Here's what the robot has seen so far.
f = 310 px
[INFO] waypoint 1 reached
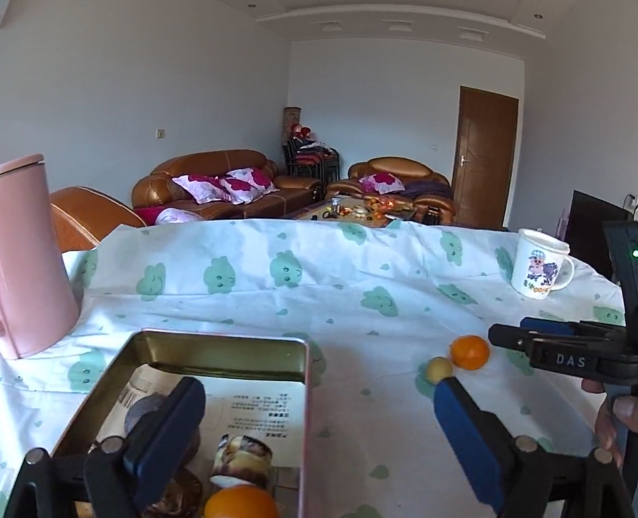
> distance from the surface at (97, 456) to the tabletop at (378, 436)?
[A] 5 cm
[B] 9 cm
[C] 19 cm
C
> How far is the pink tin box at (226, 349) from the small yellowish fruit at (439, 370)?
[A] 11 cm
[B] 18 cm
B
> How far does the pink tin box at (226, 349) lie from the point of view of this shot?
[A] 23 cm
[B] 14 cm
A
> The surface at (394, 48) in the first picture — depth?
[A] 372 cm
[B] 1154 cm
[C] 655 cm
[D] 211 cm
A
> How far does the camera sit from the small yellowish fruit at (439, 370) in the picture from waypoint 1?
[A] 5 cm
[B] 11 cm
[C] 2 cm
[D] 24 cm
D
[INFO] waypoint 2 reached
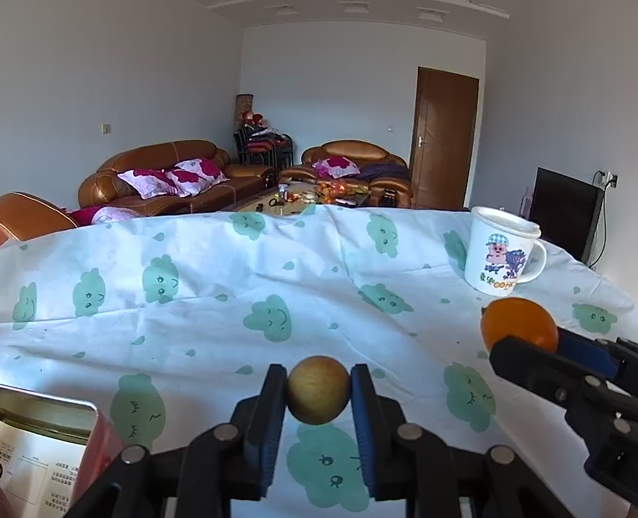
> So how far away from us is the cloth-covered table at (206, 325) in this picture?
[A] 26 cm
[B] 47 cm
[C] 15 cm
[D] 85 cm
A
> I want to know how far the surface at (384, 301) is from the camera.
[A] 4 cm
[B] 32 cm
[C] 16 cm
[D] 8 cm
B
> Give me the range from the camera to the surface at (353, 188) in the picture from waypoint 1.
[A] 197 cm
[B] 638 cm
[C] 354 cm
C
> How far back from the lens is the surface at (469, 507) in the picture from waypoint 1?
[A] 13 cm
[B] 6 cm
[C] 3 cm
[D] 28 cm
A
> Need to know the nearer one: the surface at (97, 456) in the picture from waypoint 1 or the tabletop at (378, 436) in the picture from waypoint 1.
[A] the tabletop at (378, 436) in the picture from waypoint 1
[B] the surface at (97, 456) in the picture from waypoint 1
B
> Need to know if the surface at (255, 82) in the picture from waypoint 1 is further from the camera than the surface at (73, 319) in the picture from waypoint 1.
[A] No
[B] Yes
B
